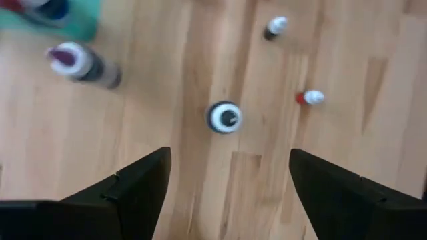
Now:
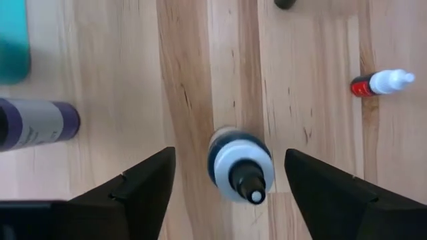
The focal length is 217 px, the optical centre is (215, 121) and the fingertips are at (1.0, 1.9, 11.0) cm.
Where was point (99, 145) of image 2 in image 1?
[131, 97]
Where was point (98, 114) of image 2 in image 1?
[135, 76]
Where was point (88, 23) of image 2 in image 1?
[142, 17]
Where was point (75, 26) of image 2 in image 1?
[133, 17]
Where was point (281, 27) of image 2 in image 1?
[263, 51]
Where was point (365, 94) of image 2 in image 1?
[302, 102]
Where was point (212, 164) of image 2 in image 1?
[207, 119]
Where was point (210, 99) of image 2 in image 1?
[210, 85]
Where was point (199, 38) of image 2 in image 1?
[211, 47]
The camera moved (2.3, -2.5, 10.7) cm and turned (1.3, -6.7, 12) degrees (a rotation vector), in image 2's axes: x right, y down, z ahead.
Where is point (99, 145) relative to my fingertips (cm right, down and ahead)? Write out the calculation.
Same point in image 1: (131, 97)
Lens distortion: small
Corrected for the turn = (131, 97) rotated by (-1.3, 6.7, -12) degrees = (156, 117)
Parallax in x = 156 - 99 = 57 px
Pixels from centre = 156 - 215 = -59 px
Depth = (focal length * move right - pixels from centre * move ahead) / parallax = (217 * 2.3 - (-59) * 10.7) / 57 = (499.1 - (-631.3)) / 57 = 1130.4 / 57 = 19.8 cm
Right of the camera = (x - centre x) * depth / focal length = (99 - 215) * 19.8 / 217 = -10.6 cm
Down from the camera = (y - centre y) * depth / focal length = (145 - 121) * 19.8 / 217 = 2.2 cm
Offset = (right, down, depth) - fingertips = (-10.6, 2.2, 19.8) - (1.0, 1.9, 11.0) = (-11.6, 0.3, 8.8) cm
Between the fingers? no
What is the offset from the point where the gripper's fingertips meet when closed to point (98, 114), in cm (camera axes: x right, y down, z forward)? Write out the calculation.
Same point in image 1: (135, 76)
Lens distortion: small
Corrected for the turn = (135, 76) rotated by (-1.3, 6.7, -12) degrees = (156, 97)
Parallax in x = 156 - 98 = 58 px
Pixels from centre = 156 - 215 = -59 px
Depth = (focal length * move right - pixels from centre * move ahead) / parallax = (217 * 2.3 - (-59) * 10.7) / 58 = (499.1 - (-631.3)) / 58 = 1130.4 / 58 = 19.5 cm
Right of the camera = (x - centre x) * depth / focal length = (98 - 215) * 19.5 / 217 = -10.5 cm
Down from the camera = (y - centre y) * depth / focal length = (114 - 121) * 19.5 / 217 = -0.6 cm
Offset = (right, down, depth) - fingertips = (-10.5, -0.6, 19.5) - (1.0, 1.9, 11.0) = (-11.5, -2.5, 8.5) cm
Between the fingers? no
